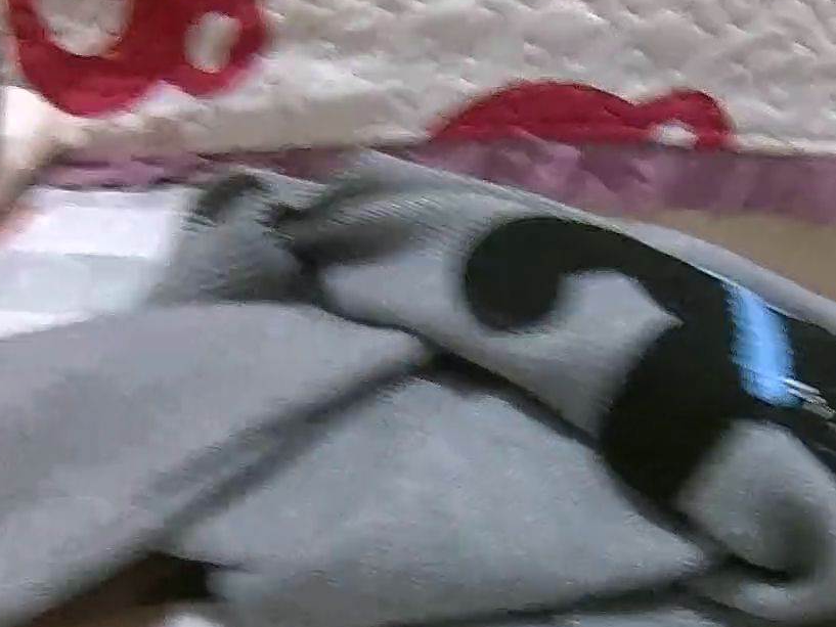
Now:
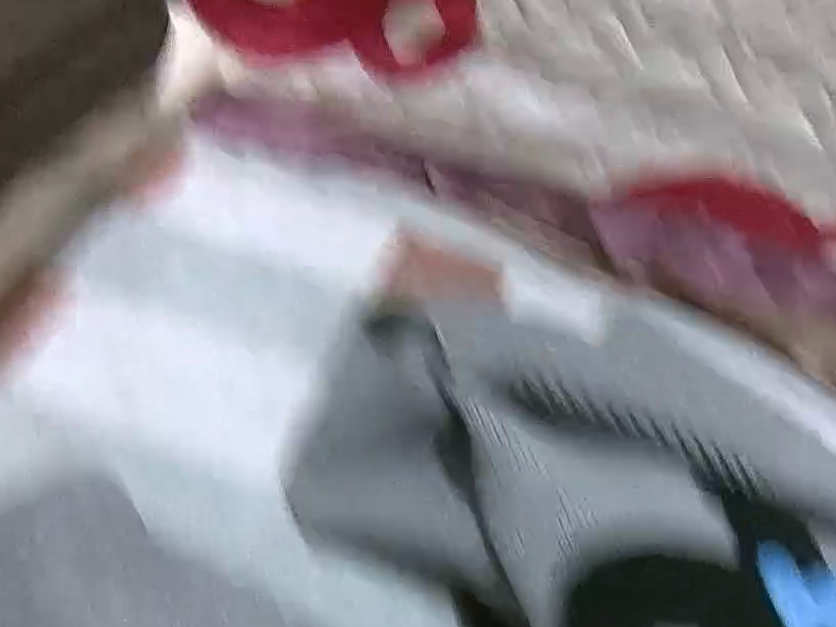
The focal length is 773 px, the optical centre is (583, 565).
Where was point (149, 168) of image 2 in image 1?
[2, 216]
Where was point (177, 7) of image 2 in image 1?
[16, 86]
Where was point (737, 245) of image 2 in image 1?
[561, 146]
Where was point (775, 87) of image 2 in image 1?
out of view
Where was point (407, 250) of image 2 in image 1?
hidden
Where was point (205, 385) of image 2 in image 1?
hidden
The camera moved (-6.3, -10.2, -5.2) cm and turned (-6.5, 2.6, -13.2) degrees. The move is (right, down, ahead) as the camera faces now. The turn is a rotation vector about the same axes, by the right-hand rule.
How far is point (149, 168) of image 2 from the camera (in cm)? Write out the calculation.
Match in image 1: (2, 216)
Lens distortion: too large to triangulate
Depth ≈ 33.7 cm
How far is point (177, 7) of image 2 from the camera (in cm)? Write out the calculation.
Match in image 1: (16, 86)
Lens distortion: too large to triangulate
Depth ≈ 33.0 cm
